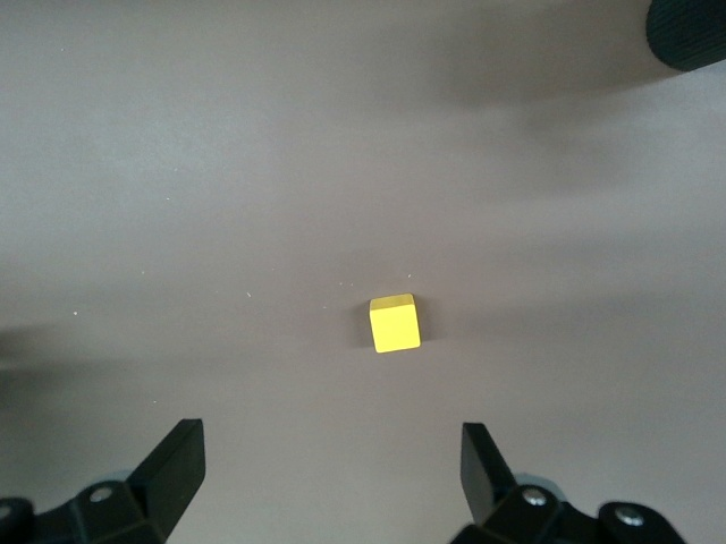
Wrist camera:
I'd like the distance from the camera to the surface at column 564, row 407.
Approximately 53.4 centimeters.
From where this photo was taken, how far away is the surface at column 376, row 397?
It's about 54.1 centimeters away.
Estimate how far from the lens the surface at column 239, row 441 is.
I'd estimate 56.3 centimeters.
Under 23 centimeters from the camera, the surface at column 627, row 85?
No
